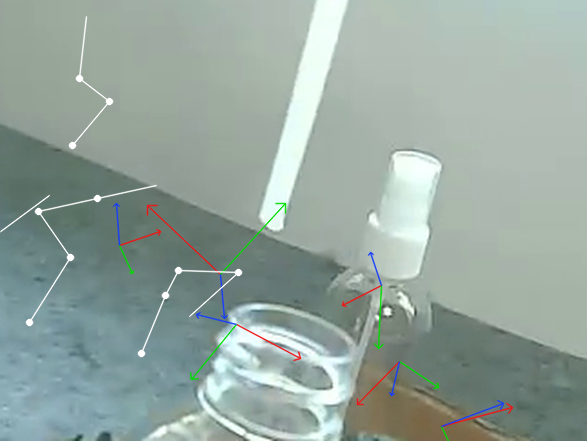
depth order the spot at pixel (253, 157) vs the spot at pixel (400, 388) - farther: The spot at pixel (253, 157)
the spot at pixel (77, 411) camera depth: 0.350 metres
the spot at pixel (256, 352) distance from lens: 0.105 metres
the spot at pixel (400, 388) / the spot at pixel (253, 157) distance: 0.246 metres
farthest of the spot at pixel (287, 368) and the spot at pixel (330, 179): The spot at pixel (330, 179)
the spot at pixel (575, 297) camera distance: 0.460 metres
